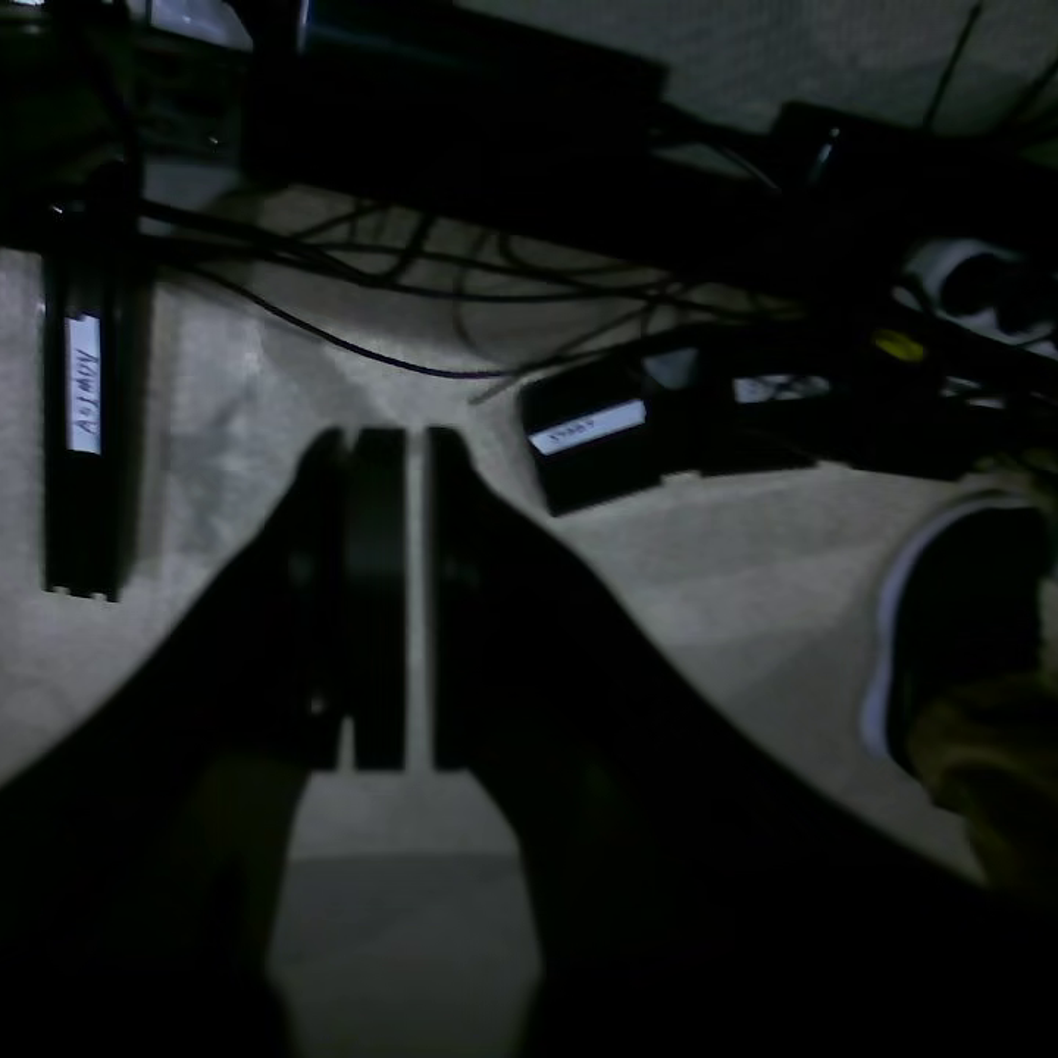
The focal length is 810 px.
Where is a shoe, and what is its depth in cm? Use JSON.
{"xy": [958, 604], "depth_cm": 62.6}
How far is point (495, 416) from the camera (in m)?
0.624
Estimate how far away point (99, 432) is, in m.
0.568
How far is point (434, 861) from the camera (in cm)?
74.9
